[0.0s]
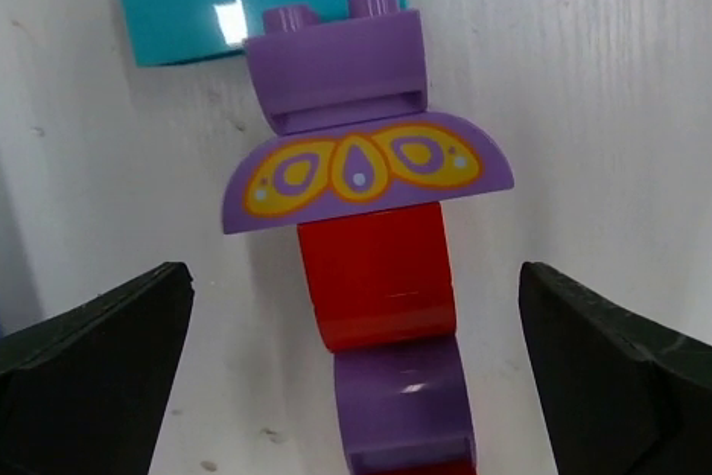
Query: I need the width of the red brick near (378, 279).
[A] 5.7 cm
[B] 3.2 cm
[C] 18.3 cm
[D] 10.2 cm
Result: B
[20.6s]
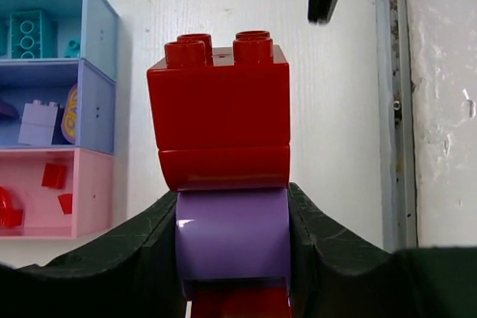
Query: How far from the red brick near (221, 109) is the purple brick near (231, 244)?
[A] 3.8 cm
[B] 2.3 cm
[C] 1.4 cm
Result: A
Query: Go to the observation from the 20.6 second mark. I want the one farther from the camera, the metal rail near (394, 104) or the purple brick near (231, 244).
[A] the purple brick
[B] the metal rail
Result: B
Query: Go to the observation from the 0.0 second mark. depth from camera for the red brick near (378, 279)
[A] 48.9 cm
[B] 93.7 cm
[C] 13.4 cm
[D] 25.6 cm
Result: C
